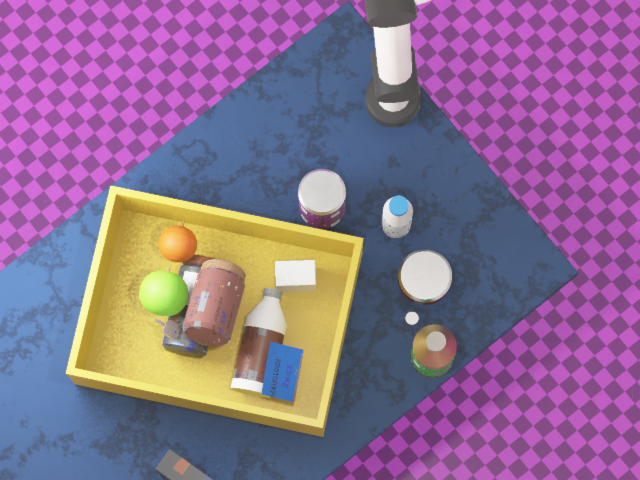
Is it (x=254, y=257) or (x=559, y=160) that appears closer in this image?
(x=254, y=257)

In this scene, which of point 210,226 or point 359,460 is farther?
point 359,460

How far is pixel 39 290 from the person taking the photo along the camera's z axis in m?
3.556

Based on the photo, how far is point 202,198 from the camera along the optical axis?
141.09 inches

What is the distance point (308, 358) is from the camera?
11.573 ft

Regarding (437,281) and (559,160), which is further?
(559,160)

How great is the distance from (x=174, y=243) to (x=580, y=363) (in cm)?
107.9

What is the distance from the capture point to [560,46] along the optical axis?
14.276ft

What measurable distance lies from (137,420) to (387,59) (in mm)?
709

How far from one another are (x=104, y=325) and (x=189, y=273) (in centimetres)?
17.0

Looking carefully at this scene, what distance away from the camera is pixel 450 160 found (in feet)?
11.787

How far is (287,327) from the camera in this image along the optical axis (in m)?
3.538

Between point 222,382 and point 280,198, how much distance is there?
31.1 cm

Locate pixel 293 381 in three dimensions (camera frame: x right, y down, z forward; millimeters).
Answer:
(-41, 218, 3440)

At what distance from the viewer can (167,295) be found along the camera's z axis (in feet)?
11.212

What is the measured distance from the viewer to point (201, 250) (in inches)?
140.30

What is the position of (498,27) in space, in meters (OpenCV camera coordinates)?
(0.348, -0.414, 4.360)
